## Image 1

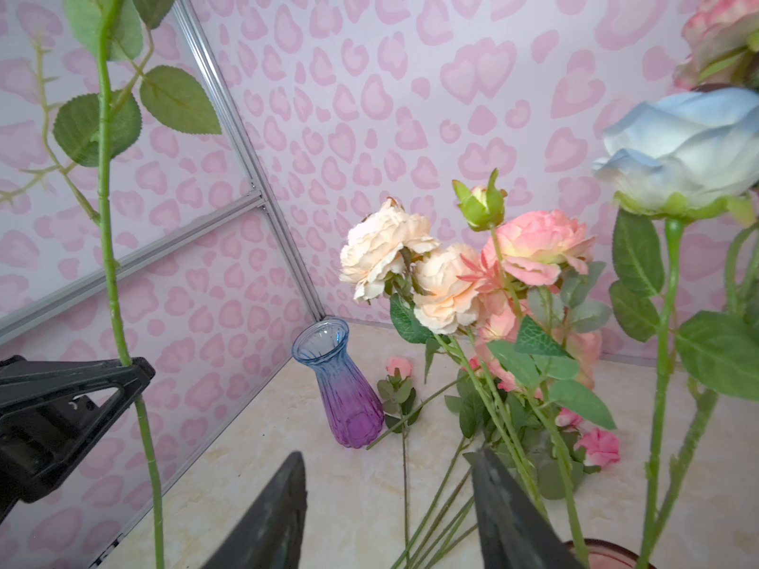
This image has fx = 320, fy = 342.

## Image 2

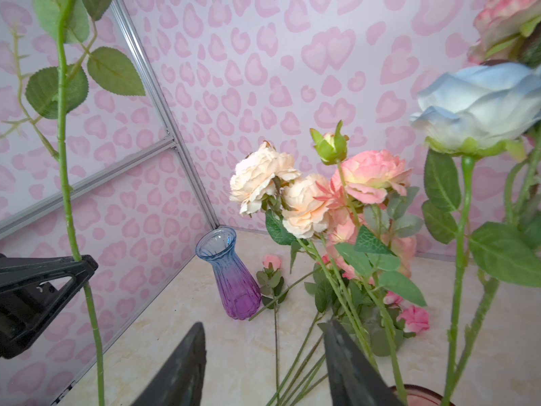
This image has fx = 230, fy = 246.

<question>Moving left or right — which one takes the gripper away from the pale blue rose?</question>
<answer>Left</answer>
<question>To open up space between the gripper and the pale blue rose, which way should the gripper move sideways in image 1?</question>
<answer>Left</answer>
